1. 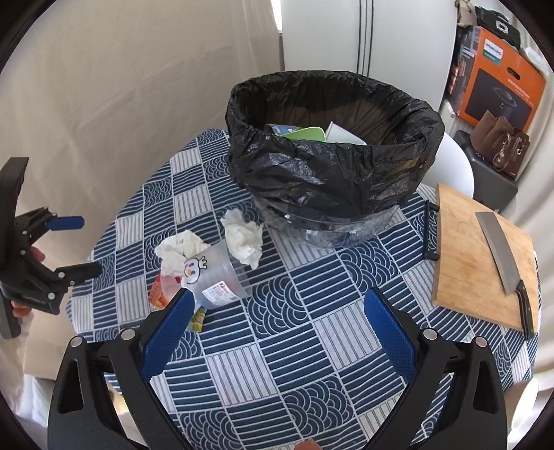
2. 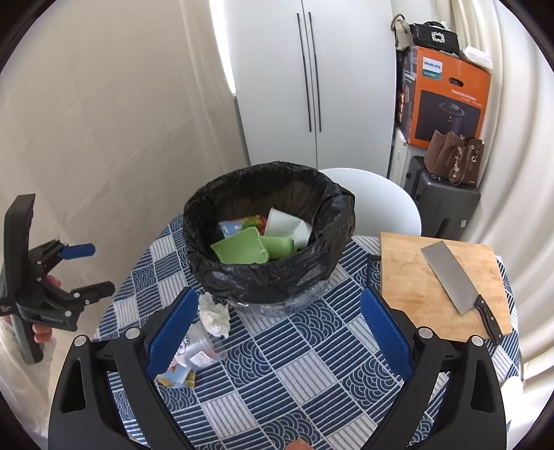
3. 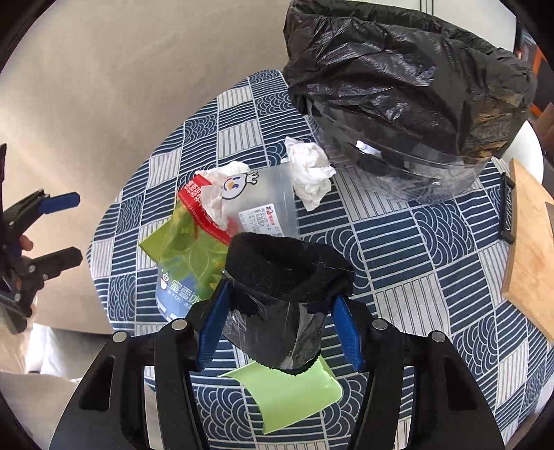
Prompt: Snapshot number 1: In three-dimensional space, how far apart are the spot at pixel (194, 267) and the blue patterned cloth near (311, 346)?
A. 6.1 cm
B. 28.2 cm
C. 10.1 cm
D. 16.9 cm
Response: D.

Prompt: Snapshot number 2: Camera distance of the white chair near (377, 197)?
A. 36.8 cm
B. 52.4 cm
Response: B.

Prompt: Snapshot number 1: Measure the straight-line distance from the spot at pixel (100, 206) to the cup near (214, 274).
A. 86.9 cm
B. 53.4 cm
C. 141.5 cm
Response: B.

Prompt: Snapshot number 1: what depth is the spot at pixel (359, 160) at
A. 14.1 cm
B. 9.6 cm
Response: A.

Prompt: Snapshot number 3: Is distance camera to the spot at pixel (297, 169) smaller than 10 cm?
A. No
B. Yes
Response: A.

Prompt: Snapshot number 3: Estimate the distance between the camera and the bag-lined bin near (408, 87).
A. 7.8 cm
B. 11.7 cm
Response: A.

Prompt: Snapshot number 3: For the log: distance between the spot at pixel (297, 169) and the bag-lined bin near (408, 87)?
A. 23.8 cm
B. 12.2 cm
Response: B.

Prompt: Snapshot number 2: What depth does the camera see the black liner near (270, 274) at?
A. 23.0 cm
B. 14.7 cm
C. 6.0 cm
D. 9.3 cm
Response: A.

